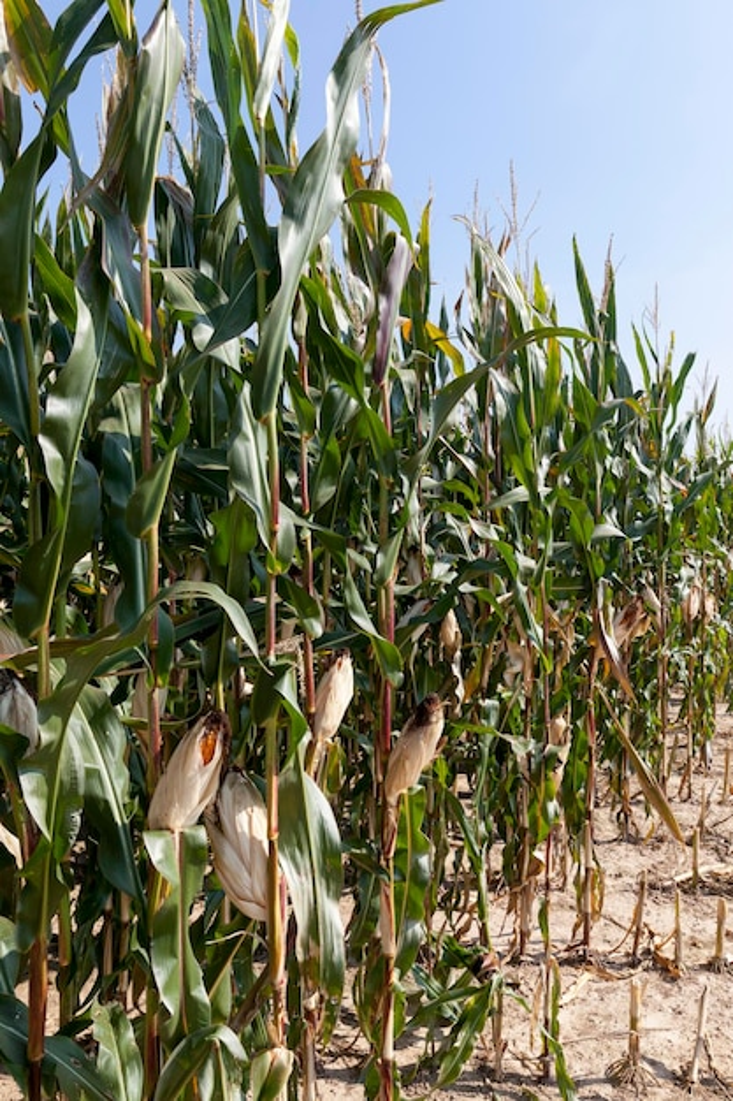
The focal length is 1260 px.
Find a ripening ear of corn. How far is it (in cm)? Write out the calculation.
Location: (410, 760)
Opposite edges: (385, 855), (435, 693)
Size in pixels = √((435 - 385)² + (855 - 693)²) = 170 px
True size ≈ 28.0 cm
Distance from the camera = focal length × true size / size in pixels = 1260 × 28.0 / 170 = 207.5 cm
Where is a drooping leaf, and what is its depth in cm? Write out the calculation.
Location: (64, 477)
Opposite edges: (32, 635), (81, 298)
Size in pixels = √((81 - 32)² + (635 - 298)²) = 341 px
True size ≈ 42.7 cm
Distance from the camera = focal length × true size / size in pixels = 1260 × 42.7 / 341 = 157.8 cm
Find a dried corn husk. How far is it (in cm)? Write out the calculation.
Location: (241, 843)
Opposite edges: (232, 771), (250, 917)
Size in pixels = √((250 - 232)² + (917 - 771)²) = 147 px
True size ≈ 20.3 cm
Distance from the camera = focal length × true size / size in pixels = 1260 × 20.3 / 147 = 174.0 cm
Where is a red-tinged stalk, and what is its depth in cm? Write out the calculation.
Location: (271, 746)
Opposite edges: (271, 414), (276, 1042)
Size in pixels = √((276 - 271)² + (1042 - 414)²) = 628 px
True size ≈ 88.1 cm
Distance from the camera = focal length × true size / size in pixels = 1260 × 88.1 / 628 = 176.8 cm
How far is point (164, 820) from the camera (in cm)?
167.1
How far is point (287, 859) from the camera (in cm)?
178.7
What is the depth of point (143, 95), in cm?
157.4
